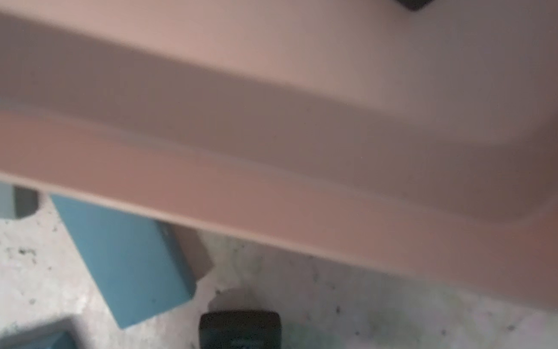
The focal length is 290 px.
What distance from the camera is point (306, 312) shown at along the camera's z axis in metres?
0.096

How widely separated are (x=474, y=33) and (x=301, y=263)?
7.9 centimetres

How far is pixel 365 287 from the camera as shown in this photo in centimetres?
9.9

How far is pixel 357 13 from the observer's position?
0.292 ft

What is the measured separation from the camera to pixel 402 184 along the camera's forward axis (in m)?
0.097

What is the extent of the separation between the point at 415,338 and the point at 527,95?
78 millimetres

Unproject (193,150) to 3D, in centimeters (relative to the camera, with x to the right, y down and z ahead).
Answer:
(-2.6, -0.6, 8.4)

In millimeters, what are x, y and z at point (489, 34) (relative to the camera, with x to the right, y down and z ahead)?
(58, -36, 97)

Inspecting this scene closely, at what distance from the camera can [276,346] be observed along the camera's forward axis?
79 mm

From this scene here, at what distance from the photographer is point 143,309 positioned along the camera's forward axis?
0.257ft

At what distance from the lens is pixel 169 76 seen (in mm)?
81

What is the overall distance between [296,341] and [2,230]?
0.101 meters

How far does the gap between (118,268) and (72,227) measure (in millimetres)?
17

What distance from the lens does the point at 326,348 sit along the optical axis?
3.89 inches

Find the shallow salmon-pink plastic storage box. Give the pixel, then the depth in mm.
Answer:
(308, 186), 91 mm

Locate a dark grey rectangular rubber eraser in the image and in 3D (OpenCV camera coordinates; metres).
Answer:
(239, 335), at (-0.011, 0.042, 0.078)

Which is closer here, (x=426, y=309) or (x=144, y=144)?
(x=144, y=144)
